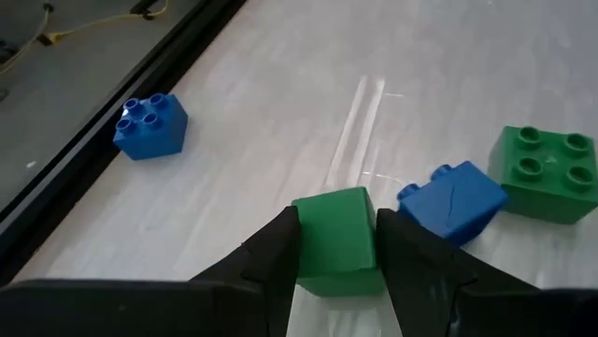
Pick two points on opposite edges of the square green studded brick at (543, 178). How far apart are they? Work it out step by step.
Real span ~ 3.6 cm
Endpoints: (538, 218), (550, 132)
Span in the image = sqrt((550 - 538)**2 + (218 - 132)**2) = 87 px
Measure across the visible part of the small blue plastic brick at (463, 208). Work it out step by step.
Real span ~ 2.6 cm
Endpoints: (428, 181), (485, 226)
Span in the image = sqrt((485 - 428)**2 + (226 - 181)**2) = 73 px
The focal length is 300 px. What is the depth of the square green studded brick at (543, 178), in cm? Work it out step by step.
Depth = focal length * real span / span in the image = 300 * 3.6 / 87 = 12.4 cm
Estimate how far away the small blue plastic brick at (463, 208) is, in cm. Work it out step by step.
Depth = focal length * real span / span in the image = 300 * 2.6 / 73 = 10.7 cm
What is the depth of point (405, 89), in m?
0.18
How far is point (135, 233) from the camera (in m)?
0.15
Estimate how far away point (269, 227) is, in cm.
8.7
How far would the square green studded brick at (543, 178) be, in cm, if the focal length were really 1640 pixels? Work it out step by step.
Depth = focal length * real span / span in the image = 1640 * 3.6 / 87 = 67.9 cm
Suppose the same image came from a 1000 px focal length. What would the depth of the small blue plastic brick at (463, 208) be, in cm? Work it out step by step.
Depth = focal length * real span / span in the image = 1000 * 2.6 / 73 = 35.6 cm
